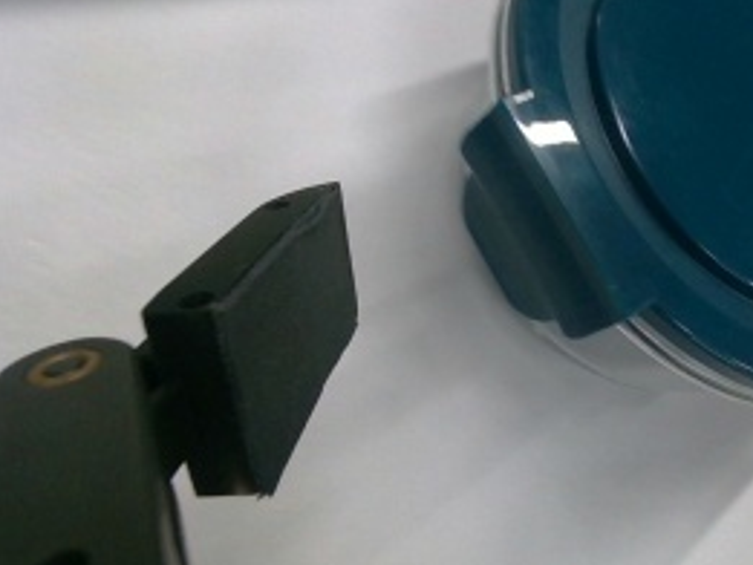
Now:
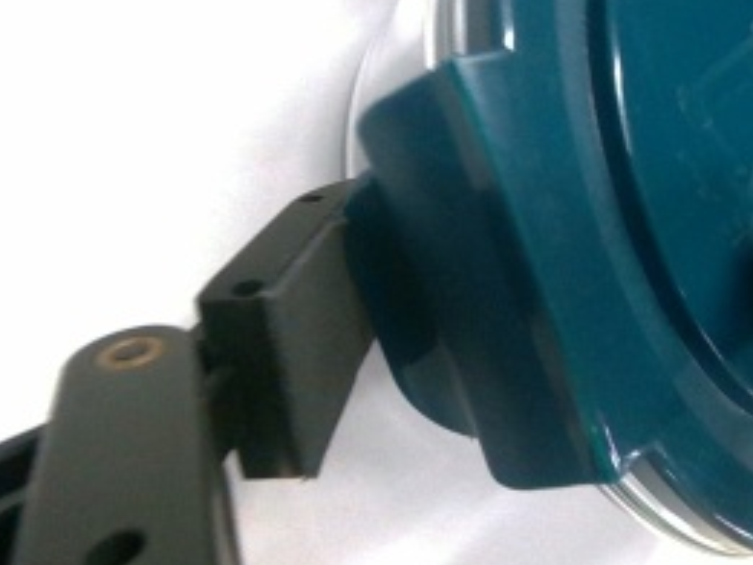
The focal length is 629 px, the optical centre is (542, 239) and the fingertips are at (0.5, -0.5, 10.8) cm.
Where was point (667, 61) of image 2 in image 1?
[650, 79]
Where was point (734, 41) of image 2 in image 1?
[712, 55]
